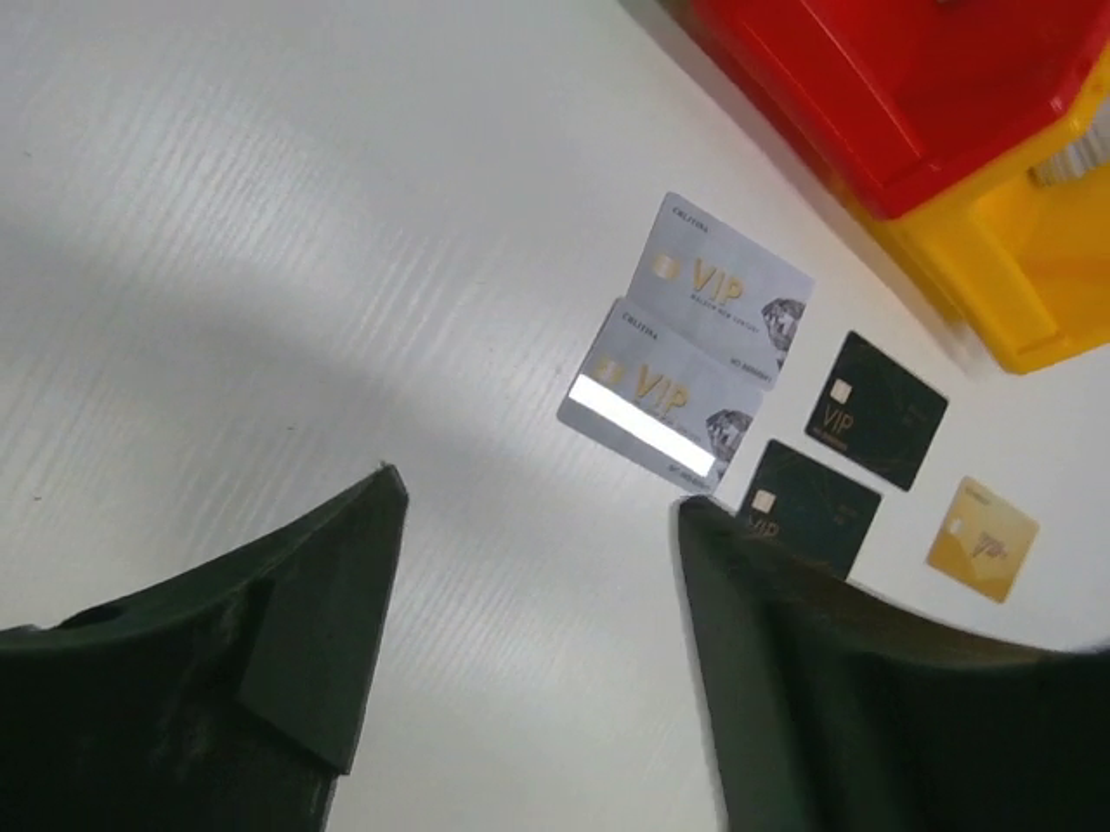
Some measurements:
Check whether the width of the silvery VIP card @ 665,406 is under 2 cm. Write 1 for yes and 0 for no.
0

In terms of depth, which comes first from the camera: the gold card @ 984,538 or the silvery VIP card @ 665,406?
Looking at the gold card @ 984,538 and the silvery VIP card @ 665,406, the camera sits closer to the silvery VIP card.

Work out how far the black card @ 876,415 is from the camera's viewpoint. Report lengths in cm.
The estimated depth of the black card @ 876,415 from the camera is 33.2 cm.

